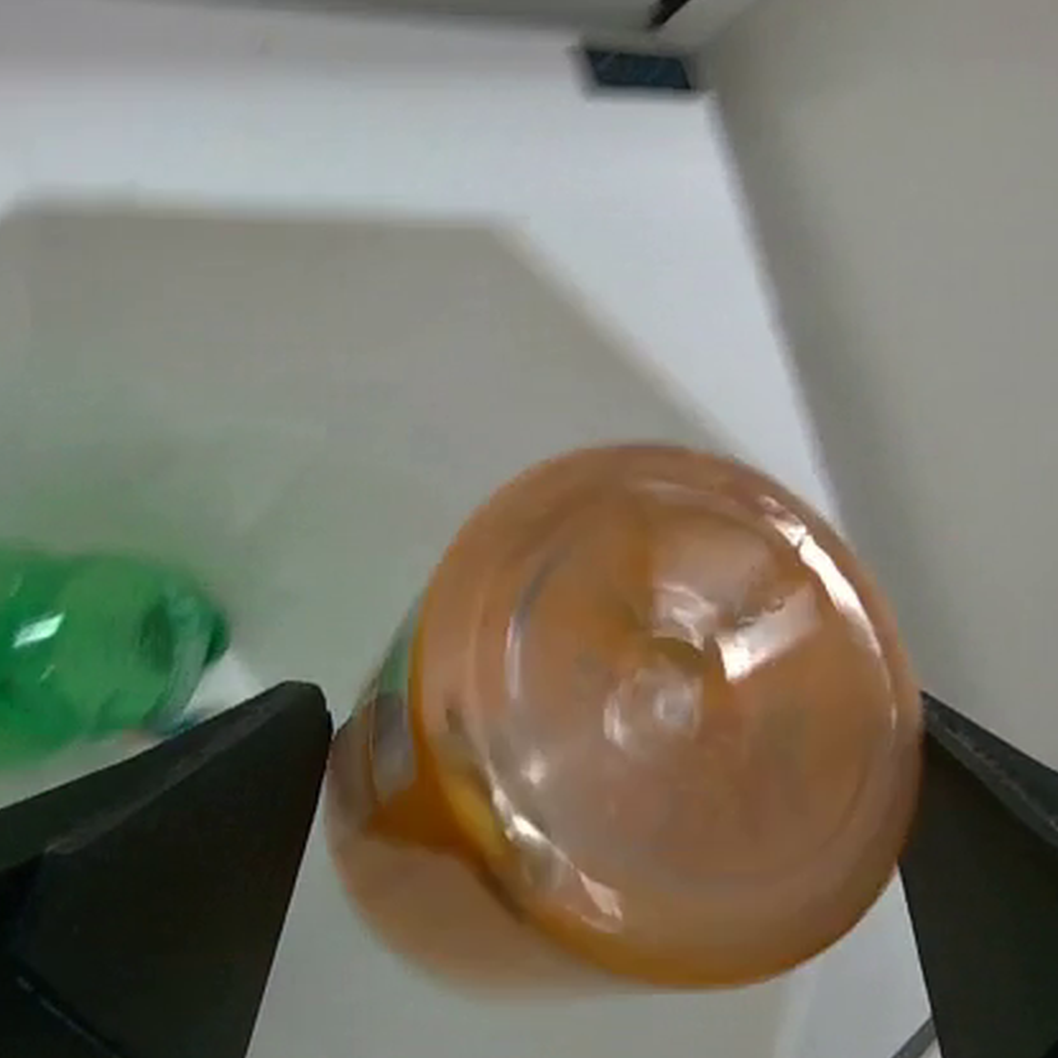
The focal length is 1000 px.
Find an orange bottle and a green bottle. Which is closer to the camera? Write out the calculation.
Orange bottle: at (628, 753), depth ≈ 10.7 cm
Green bottle: at (21, 651), depth ≈ 26.5 cm
Comparison: 10.7 < 26.5
Closer: orange bottle
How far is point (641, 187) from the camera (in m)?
0.635
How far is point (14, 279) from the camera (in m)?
0.396
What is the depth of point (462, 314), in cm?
53.3
